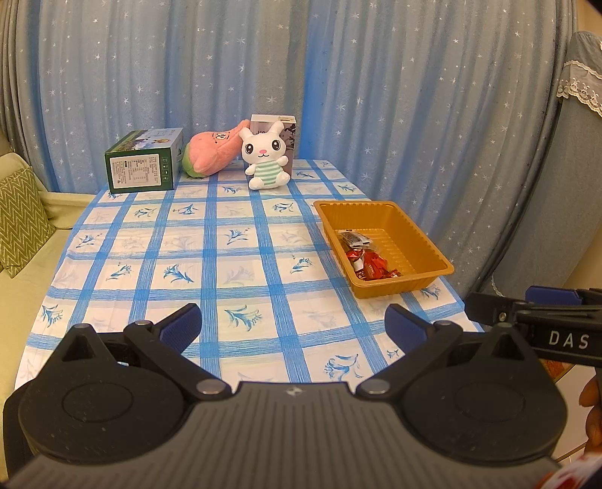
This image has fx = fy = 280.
* **closest to lens, the blue-checked cloth seen at (226, 263) or the pink plush seen at (213, 154):** blue-checked cloth
* **more distant: the tall carton seen at (288, 130) or the spot at (344, 322):** tall carton seen at (288, 130)
* **the white rabbit plush seen at (267, 158) range from camera (centimeters):** 75.4
* **shallower of the green box seen at (145, 166) and the orange plastic tray seen at (421, 241):** orange plastic tray
* **the spot at (399, 46) or the spot at (434, 211) in front:** spot at (399, 46)
* **the spot at (392, 93) depth estimate (centimeters):** 90.9
* **the spot at (431, 225) depth value (centimeters):** 125.1
